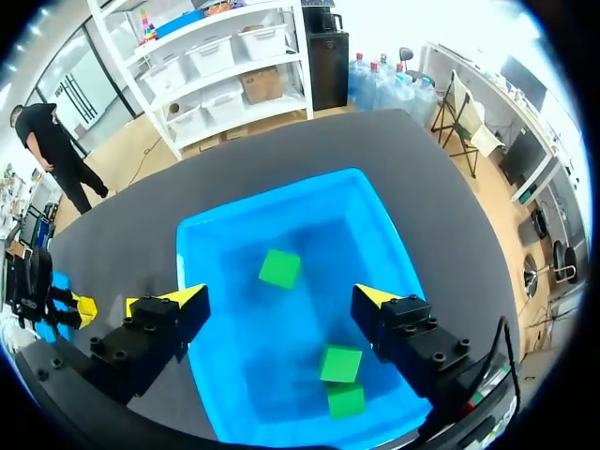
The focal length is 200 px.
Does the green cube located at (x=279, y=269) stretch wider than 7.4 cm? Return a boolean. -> false
